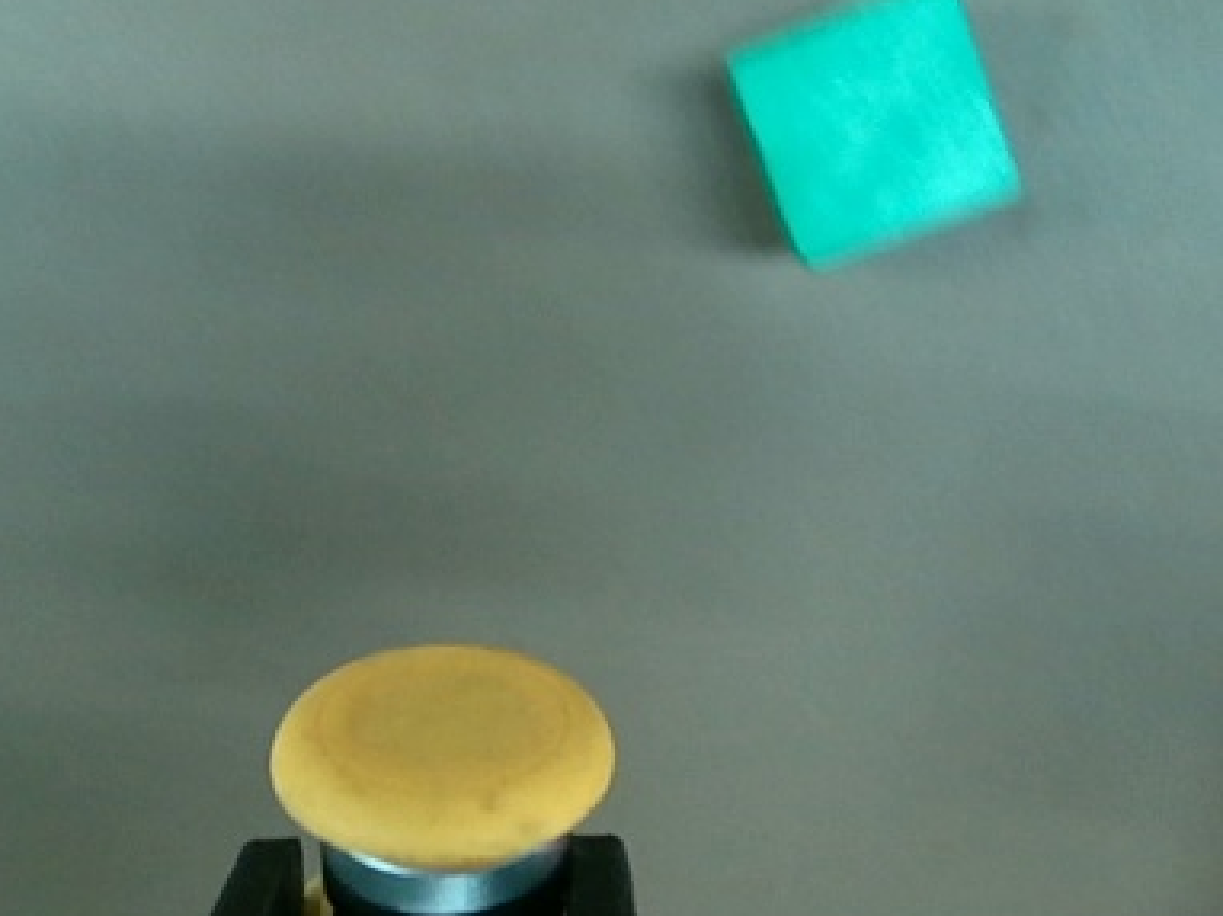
Prompt: How far should the jaws open to grab the green cube, in centimeters?
Response: 5 cm

